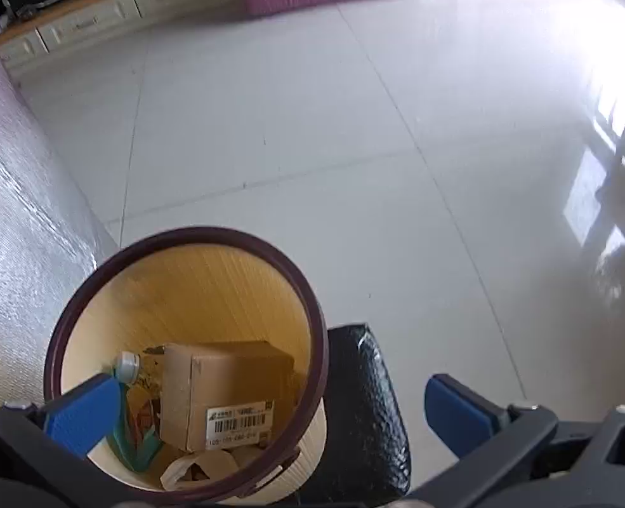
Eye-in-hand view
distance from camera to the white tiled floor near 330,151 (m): 1.2
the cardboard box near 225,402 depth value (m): 0.4
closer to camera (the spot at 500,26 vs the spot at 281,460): spot at 281,460
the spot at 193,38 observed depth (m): 1.7
